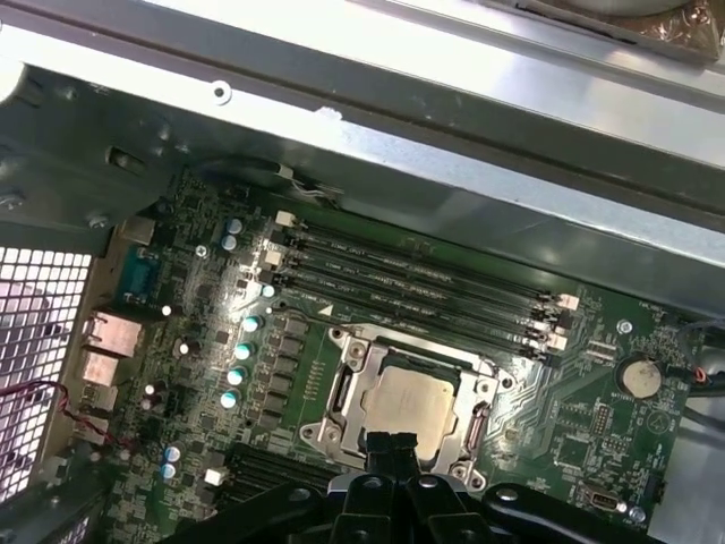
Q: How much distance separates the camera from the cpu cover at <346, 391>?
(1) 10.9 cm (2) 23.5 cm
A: (2) 23.5 cm
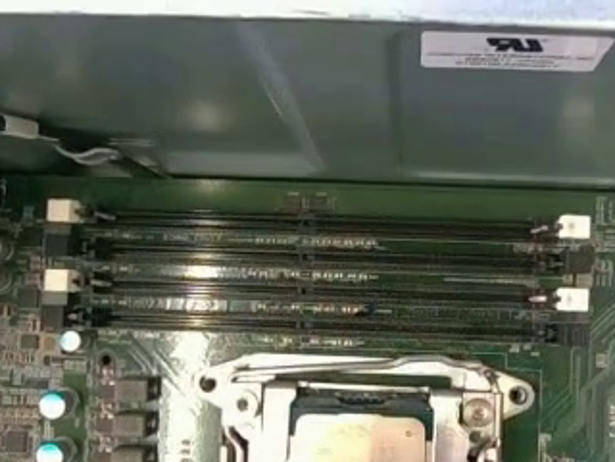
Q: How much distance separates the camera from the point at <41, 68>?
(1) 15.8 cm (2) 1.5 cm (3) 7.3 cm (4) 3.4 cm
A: (1) 15.8 cm
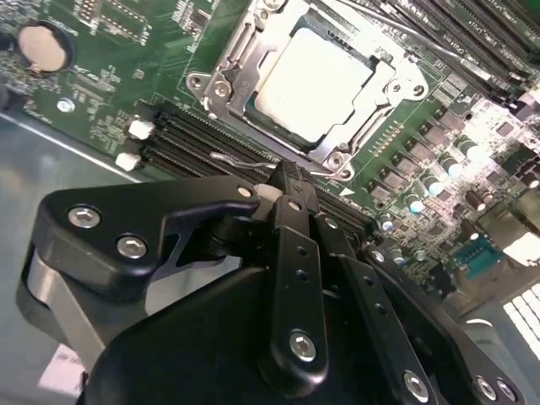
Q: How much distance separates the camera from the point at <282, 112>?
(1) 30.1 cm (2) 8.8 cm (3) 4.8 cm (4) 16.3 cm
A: (4) 16.3 cm
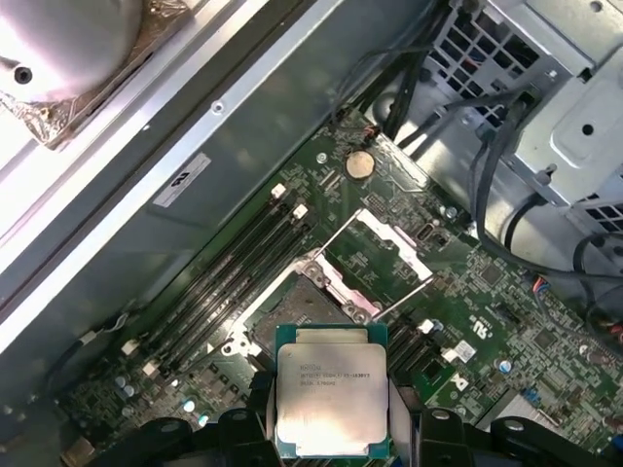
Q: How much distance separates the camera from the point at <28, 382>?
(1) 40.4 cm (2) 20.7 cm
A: (2) 20.7 cm
